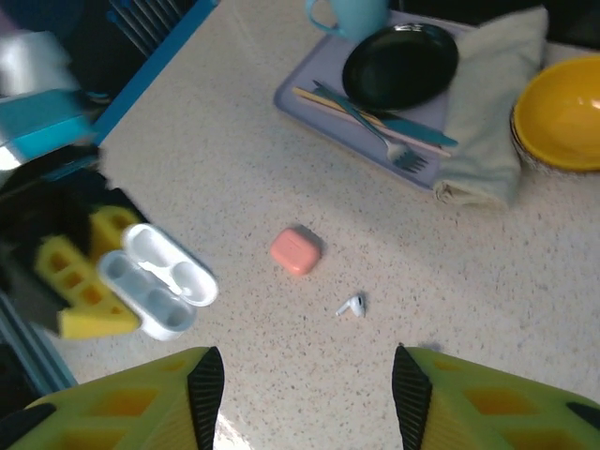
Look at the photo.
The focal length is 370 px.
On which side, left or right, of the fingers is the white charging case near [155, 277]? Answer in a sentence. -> I'm going with left.
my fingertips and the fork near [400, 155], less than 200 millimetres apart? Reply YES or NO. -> NO.
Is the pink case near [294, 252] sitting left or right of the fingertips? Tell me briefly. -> left
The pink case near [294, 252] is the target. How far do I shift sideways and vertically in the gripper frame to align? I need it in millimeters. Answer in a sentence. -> It's 10 millimetres left and 144 millimetres down.
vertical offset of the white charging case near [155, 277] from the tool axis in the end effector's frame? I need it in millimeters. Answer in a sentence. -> Go 41 millimetres down.
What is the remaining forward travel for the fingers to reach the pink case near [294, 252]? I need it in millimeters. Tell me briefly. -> 306 millimetres along the approach axis.
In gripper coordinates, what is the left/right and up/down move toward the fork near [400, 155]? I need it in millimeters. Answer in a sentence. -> Move 117 millimetres right and 44 millimetres down.
